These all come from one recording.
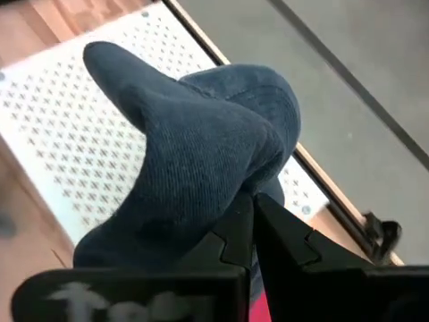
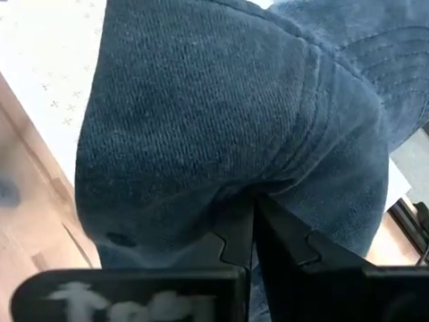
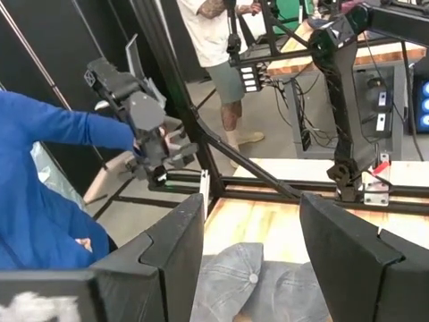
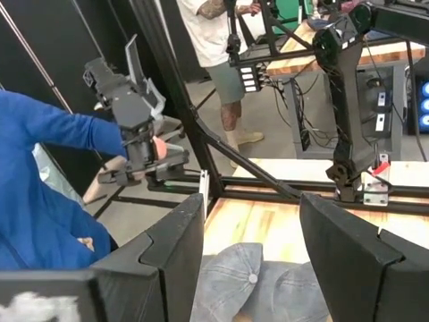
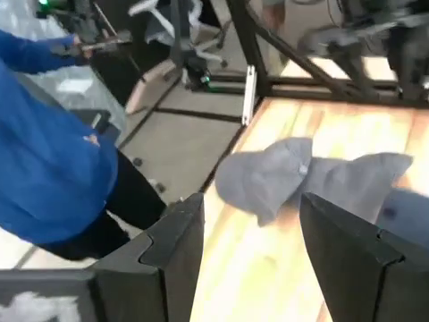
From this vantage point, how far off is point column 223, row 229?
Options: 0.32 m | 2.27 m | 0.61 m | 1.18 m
0.61 m
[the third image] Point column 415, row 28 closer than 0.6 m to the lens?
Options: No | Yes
Yes
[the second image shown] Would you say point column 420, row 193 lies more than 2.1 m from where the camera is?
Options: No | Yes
No
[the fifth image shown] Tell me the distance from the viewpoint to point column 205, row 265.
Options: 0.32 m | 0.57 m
0.57 m
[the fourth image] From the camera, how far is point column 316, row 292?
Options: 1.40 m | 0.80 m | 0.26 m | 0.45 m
0.45 m
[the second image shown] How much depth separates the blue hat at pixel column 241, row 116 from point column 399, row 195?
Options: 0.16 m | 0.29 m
0.16 m
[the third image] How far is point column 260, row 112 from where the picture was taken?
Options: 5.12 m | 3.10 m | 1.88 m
3.10 m
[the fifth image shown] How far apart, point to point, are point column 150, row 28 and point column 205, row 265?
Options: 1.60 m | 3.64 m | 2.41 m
2.41 m
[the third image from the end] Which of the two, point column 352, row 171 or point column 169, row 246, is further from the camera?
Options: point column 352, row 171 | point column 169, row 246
point column 352, row 171
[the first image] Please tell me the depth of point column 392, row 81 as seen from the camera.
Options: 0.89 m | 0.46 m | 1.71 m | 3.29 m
1.71 m
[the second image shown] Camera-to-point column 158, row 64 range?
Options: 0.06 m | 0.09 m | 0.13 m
0.09 m
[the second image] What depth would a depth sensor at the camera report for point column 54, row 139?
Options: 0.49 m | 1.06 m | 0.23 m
0.23 m
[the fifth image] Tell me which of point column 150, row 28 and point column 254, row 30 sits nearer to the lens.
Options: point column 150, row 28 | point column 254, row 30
point column 254, row 30
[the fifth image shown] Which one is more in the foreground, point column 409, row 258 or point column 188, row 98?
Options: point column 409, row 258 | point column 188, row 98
point column 409, row 258
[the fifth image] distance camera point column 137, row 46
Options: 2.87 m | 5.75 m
2.87 m
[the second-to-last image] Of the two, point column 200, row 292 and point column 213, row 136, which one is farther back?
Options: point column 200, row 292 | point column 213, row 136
point column 213, row 136
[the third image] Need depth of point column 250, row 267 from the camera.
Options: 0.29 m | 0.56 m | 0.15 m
0.56 m
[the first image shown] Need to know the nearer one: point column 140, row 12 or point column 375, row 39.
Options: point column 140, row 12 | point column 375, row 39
point column 140, row 12
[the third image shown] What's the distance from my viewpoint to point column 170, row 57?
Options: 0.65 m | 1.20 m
0.65 m
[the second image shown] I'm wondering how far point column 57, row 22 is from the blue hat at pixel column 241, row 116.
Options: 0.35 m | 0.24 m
0.24 m
